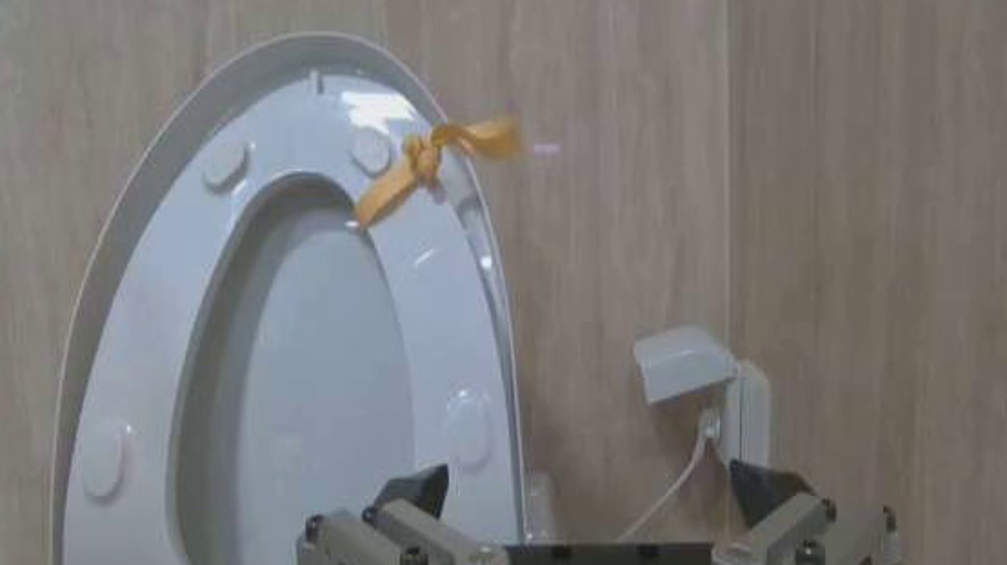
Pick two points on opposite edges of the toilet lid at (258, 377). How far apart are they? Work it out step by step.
Real size ≈ 39.0 cm
Endpoints: (62, 383), (513, 371)
Size in the image = √((513 − 62)² + (383 − 371)²) = 451 px
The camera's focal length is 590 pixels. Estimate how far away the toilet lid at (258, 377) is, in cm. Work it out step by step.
Depth = focal length × real size / size in the image = 590 × 39.0 / 451 = 51.0 cm
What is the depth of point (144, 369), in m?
0.489
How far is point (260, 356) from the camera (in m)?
0.537
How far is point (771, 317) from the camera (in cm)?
66.6
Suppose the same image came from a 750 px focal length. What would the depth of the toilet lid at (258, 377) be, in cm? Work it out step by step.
Depth = focal length × real size / size in the image = 750 × 39.0 / 451 = 64.9 cm
